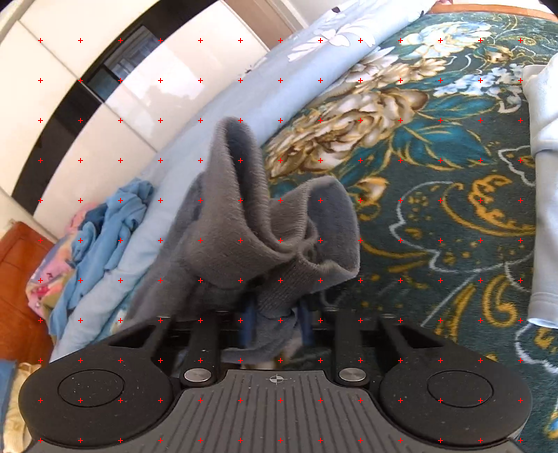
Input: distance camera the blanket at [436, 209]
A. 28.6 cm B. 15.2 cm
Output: B. 15.2 cm
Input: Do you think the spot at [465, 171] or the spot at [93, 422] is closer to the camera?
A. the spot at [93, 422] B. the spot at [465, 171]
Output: A. the spot at [93, 422]
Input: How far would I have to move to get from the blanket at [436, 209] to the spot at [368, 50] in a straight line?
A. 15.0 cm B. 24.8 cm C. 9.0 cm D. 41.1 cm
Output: D. 41.1 cm
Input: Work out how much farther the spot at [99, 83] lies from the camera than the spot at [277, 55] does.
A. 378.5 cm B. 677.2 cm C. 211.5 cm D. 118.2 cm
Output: C. 211.5 cm
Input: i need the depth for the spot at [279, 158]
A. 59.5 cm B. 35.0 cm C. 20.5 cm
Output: B. 35.0 cm
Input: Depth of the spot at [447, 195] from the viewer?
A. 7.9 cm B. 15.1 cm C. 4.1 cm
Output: B. 15.1 cm
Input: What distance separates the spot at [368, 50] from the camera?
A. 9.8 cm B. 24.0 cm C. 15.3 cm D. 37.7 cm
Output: D. 37.7 cm
